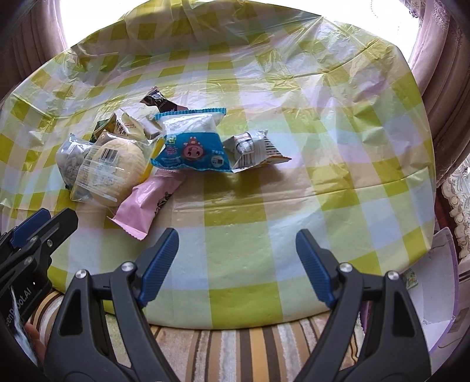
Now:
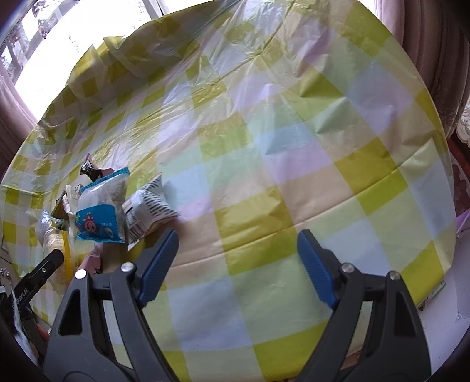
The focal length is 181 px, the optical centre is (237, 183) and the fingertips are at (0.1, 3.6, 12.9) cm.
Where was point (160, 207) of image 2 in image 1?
[274, 149]
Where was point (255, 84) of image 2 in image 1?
[324, 93]
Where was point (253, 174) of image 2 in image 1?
[329, 152]
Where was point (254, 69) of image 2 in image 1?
[322, 82]
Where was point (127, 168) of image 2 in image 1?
[224, 109]
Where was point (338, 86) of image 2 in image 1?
[380, 118]
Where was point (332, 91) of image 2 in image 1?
[375, 120]
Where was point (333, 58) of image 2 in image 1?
[382, 100]
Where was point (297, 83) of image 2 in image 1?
[353, 106]
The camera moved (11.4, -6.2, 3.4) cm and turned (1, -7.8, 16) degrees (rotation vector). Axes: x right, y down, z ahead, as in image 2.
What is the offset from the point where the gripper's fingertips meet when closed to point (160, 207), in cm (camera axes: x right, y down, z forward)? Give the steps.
Match in image 1: (274, 149)
Lens distortion: small
Corrected for the turn = (274, 149) rotated by (-1, 7.8, -16) degrees = (289, 138)
Disparity in x = 289 - 160 = 129 px
Pixels from centre = 289 - 237 = 52 px
Depth = (focal length * move right - pixels from centre * move ahead) / disparity = (181 * 11.4 - 52 * 3.4) / 129 = (2063.4 - 176.8) / 129 = 1886.6 / 129 = 14.6 cm
Right of the camera ~ -6.7 cm
Down from the camera ~ 2.1 cm
Offset = (right, down, depth) - fingertips = (-6.7, 2.1, 14.6) - (0.1, 3.6, 12.9) = (-6.8, -1.5, 1.7) cm
Between the fingers? no
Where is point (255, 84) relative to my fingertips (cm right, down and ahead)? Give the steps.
Match in image 1: (324, 93)
Lens distortion: too large to triangulate
Depth ~ 21.4 cm
Right of the camera ~ 2.4 cm
Down from the camera ~ -13.1 cm
Offset = (right, down, depth) - fingertips = (2.4, -13.1, 21.4) - (0.1, 3.6, 12.9) = (2.3, -16.7, 8.5) cm
Between the fingers? no
